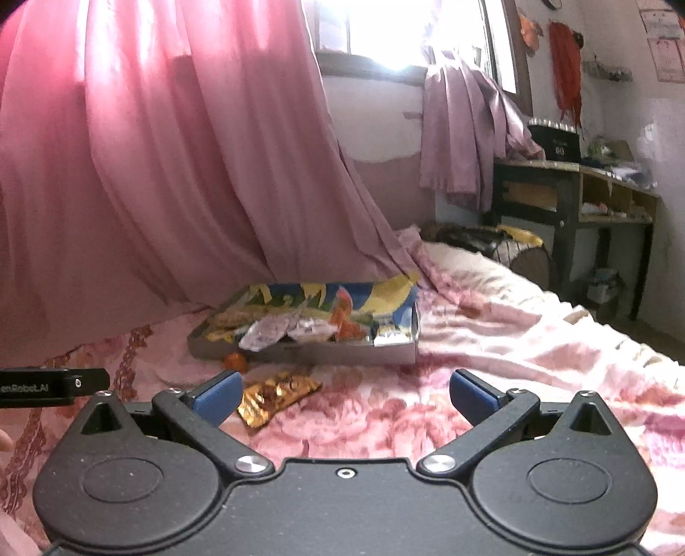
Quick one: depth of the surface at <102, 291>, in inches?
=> 21.9 in
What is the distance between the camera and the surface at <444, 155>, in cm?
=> 83.9 cm
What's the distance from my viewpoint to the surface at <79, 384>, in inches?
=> 5.7 in
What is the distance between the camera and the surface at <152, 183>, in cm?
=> 54.2 cm
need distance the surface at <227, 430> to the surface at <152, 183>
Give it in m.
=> 0.511 m
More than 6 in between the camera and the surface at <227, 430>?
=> Yep
